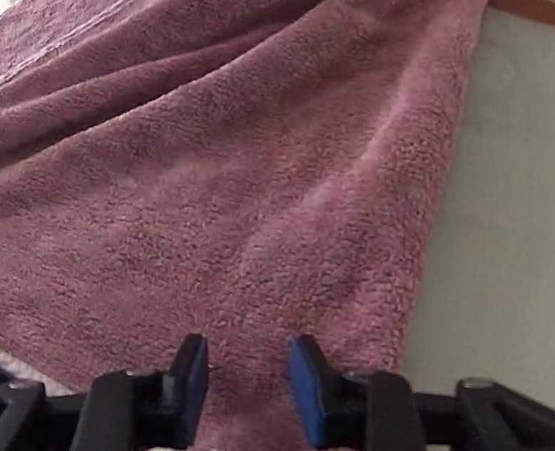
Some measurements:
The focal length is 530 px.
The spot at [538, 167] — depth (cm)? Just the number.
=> 19.9
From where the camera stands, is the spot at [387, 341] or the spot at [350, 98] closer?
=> spot at [387, 341]
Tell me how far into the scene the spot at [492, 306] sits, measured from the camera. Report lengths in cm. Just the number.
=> 17.3
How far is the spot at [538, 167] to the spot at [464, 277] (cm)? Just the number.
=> 6.2
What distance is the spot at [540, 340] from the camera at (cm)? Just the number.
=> 16.2
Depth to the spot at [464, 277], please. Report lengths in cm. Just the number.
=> 18.0
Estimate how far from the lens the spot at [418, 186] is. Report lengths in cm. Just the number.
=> 16.9
